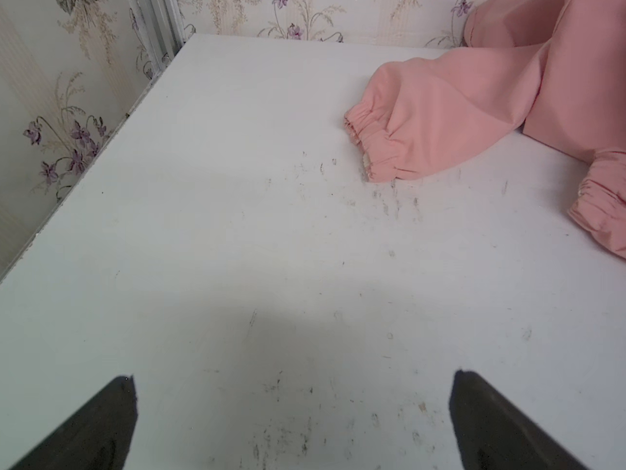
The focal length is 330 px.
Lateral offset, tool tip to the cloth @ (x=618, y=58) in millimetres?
right by 245mm
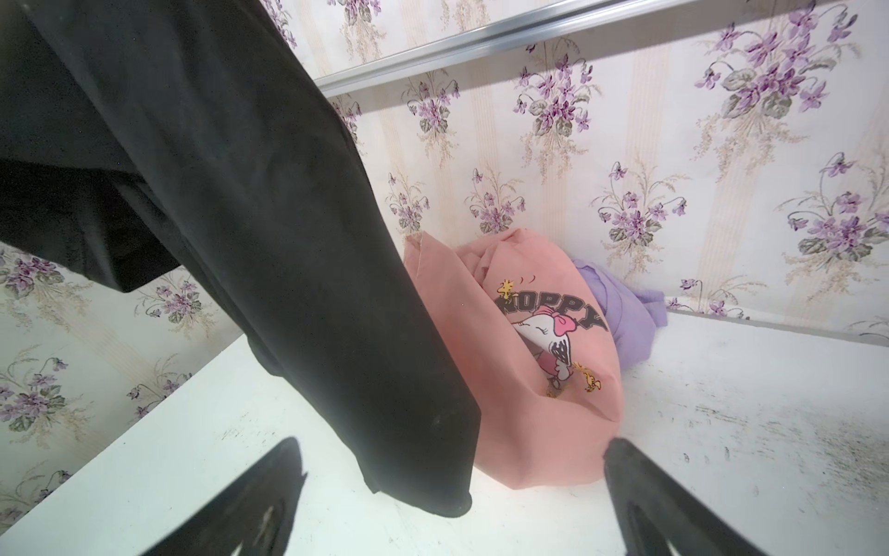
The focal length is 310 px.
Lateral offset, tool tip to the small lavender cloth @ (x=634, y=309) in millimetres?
right by 252mm
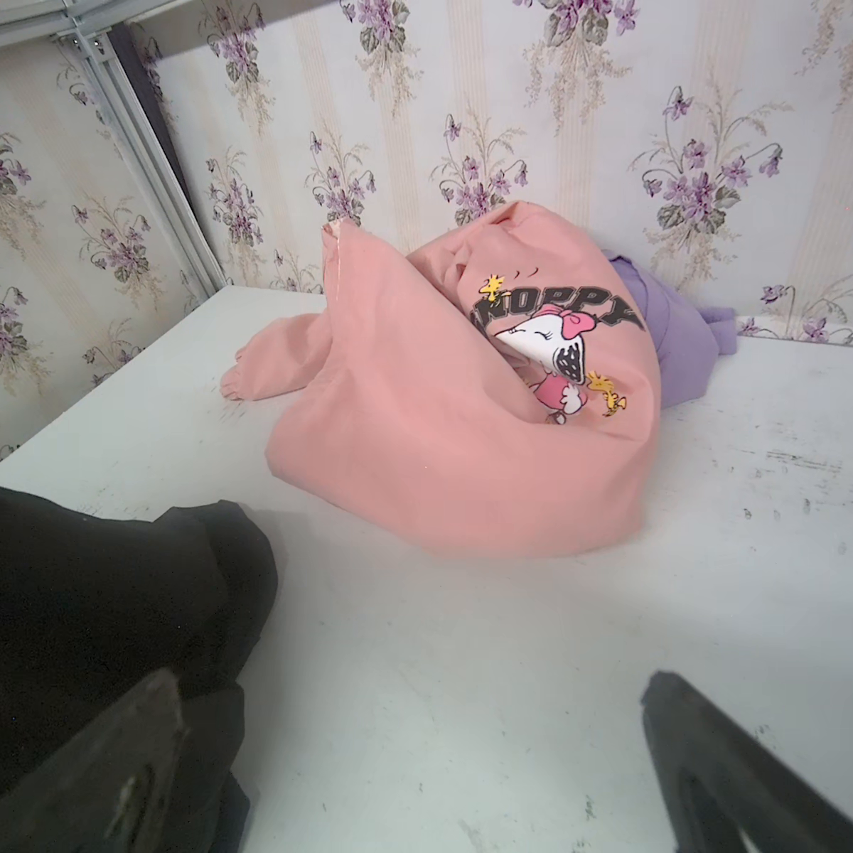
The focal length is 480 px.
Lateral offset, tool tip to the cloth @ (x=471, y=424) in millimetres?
right by 50mm
